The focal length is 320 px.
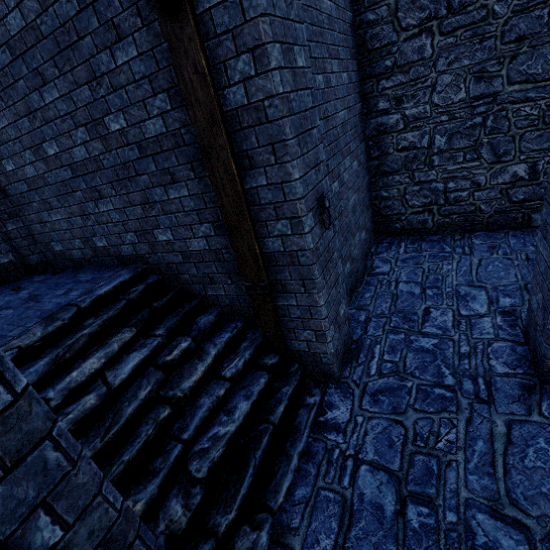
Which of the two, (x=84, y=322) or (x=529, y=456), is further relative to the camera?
(x=84, y=322)

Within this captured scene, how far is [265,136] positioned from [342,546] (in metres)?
3.81

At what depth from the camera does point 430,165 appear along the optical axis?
720 cm

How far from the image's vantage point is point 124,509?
1383 millimetres

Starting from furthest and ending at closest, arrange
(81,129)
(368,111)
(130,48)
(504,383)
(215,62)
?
1. (368,111)
2. (81,129)
3. (504,383)
4. (130,48)
5. (215,62)

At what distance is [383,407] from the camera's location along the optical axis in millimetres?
3900

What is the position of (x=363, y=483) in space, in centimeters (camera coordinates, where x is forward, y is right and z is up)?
(317, 89, -212)

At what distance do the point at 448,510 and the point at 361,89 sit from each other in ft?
23.9

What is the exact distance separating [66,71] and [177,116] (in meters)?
1.64

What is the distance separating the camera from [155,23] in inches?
125

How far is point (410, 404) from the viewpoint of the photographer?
385 cm

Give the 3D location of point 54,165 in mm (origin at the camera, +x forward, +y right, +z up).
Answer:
(4799, -3395, 1660)

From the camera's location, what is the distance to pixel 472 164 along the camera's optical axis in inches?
271

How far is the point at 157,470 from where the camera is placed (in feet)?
9.83

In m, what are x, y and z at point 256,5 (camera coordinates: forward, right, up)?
(2.61, -0.16, 2.13)

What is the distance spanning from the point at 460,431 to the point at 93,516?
11.8ft

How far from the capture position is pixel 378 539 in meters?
2.72

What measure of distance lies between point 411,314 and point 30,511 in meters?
5.35

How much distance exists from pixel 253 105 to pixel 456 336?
4.13m

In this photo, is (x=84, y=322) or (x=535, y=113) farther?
(x=535, y=113)

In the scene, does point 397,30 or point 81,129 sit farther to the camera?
point 397,30

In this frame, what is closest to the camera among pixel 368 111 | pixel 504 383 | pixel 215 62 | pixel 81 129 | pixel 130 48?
pixel 215 62

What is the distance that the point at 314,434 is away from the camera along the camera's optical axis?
3772 millimetres
